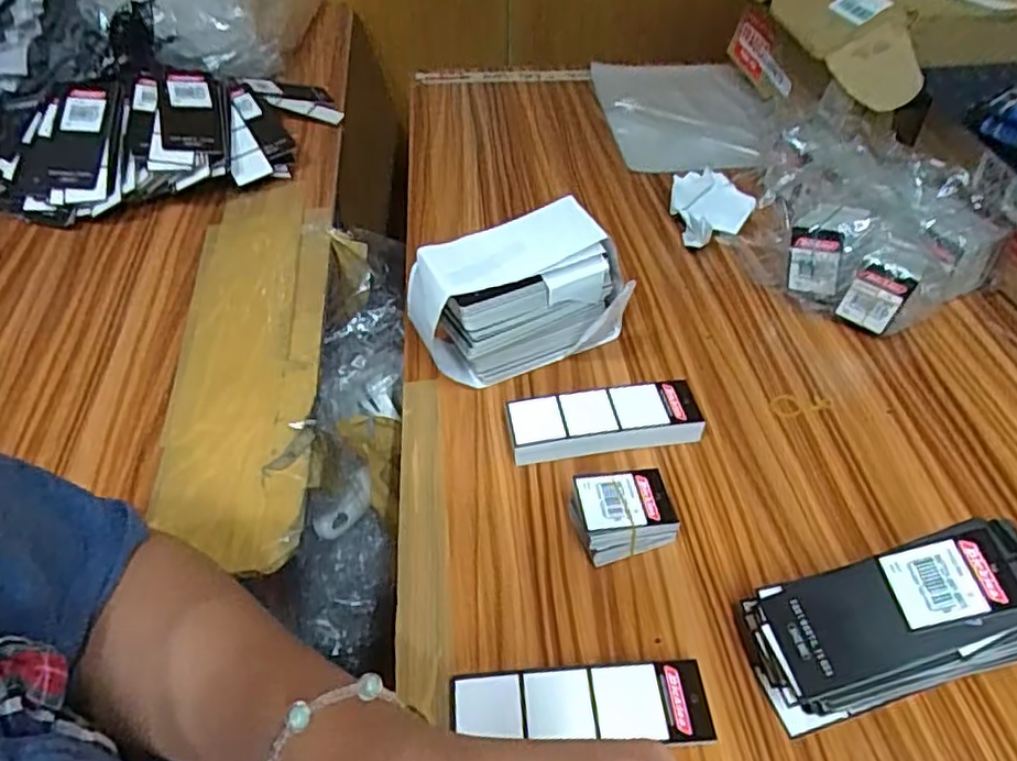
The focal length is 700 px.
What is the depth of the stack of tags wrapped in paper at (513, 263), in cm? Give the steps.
Endpoints: (430, 355), (633, 281)
Real size ≈ 14.7 cm
Size in pixels = √((633 − 430)² + (355 − 281)²) = 216 px
Distance = focal length × real size / size in pixels = 700 × 14.7 / 216 = 47.6 cm
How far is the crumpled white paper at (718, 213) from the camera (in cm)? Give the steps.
Endpoints: (669, 205), (756, 205)
Real size ≈ 7.3 cm
Size in pixels = 756 − 669 = 87 px
Distance = focal length × real size / size in pixels = 700 × 7.3 / 87 = 58.7 cm
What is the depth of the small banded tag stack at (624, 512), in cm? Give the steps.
Endpoints: (574, 526), (668, 495)
Real size ≈ 5.6 cm
Size in pixels = √((668 − 574)² + (526 − 495)²) = 99 px
Distance = focal length × real size / size in pixels = 700 × 5.6 / 99 = 39.6 cm
